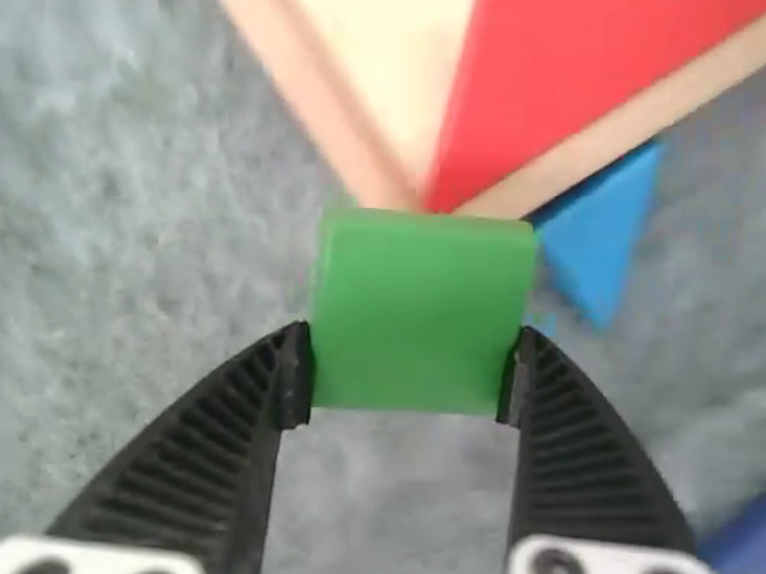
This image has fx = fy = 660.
Query: Before I do anything, I need to know how wide the green square is. I need it in centimetres. Return JSON.
Result: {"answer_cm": 3.9}
Query: how far away is the large triangle @ (592, 8) from the camera in this shot
I need it in centimetres. Return JSON.
Result: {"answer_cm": 13.9}
Query: Please tell me whether the green square or the light-blue triangle @ (589, 229) is farther from the camera. Return JSON.
Result: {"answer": "light-blue triangle"}
